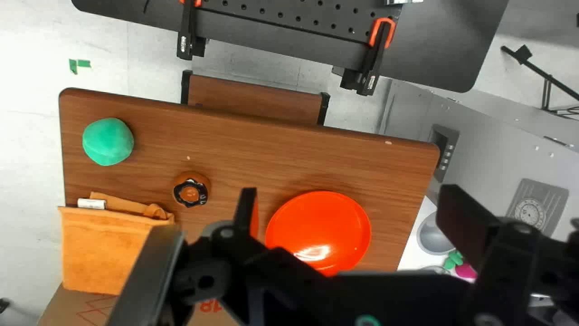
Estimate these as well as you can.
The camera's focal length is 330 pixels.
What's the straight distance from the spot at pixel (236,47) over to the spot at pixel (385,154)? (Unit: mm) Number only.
832

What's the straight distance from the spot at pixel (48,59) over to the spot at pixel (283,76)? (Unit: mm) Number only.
824

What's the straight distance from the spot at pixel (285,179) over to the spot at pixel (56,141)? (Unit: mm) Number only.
1153

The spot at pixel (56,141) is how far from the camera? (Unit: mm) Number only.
1279

